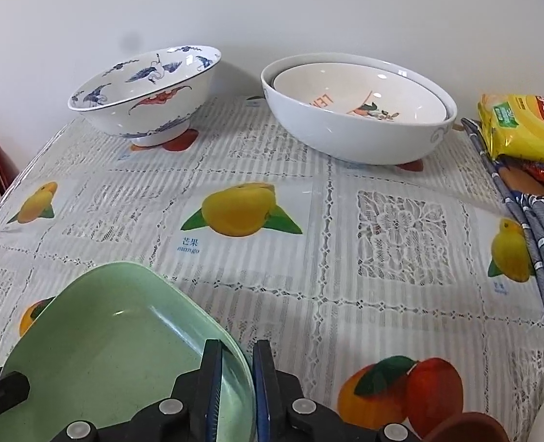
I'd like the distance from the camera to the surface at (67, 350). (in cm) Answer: 13.7
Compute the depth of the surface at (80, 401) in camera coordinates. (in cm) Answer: 12.2
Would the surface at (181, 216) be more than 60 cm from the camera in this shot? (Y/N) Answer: N
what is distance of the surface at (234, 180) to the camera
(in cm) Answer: 26.6
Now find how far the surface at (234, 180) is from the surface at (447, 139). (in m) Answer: 0.275
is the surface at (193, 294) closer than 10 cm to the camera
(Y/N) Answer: N
